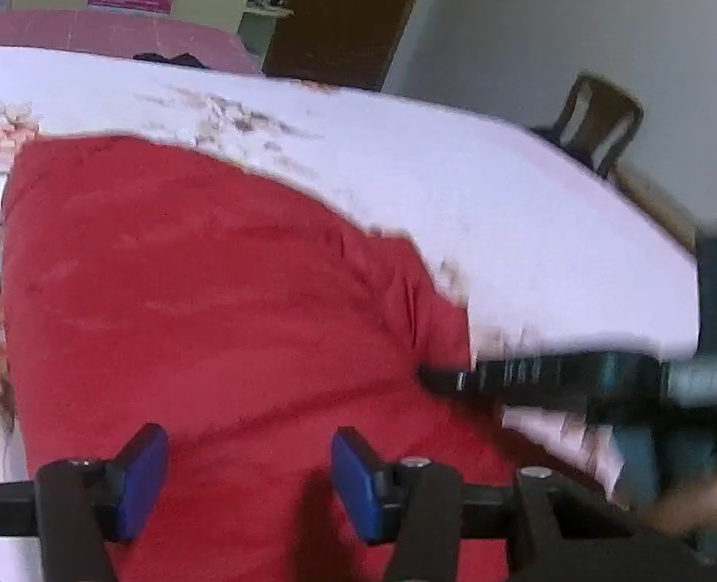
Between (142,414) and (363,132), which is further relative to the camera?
(363,132)

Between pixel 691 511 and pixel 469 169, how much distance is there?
583mm

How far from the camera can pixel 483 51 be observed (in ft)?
9.395

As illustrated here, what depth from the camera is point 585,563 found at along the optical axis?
6.7 cm

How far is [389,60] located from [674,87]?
6.274 ft

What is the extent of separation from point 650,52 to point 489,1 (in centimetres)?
109.8

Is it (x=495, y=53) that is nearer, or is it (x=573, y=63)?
(x=573, y=63)

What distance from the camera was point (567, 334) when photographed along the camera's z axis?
44.9 cm

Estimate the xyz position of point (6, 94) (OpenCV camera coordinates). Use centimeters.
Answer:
(-32.3, -19.2, 43.1)

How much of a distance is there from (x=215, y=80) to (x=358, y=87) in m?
2.926

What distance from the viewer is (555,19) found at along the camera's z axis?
7.960ft

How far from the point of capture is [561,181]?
0.865m

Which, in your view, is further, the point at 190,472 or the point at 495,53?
the point at 495,53

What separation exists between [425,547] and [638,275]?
0.685 m

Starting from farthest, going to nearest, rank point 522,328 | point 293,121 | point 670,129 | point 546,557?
point 670,129, point 293,121, point 522,328, point 546,557

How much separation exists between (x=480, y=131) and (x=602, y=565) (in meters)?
0.919

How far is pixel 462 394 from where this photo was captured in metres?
0.243

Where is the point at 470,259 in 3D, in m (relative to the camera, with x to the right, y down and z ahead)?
(0.099, -0.027, 0.488)

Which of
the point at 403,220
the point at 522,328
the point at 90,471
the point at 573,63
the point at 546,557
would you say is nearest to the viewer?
the point at 546,557

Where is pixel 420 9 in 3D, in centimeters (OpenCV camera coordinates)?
(44.7, -175.7, 321.6)

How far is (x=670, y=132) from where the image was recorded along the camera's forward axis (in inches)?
78.04

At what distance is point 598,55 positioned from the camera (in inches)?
88.54

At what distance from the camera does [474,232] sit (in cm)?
54.2
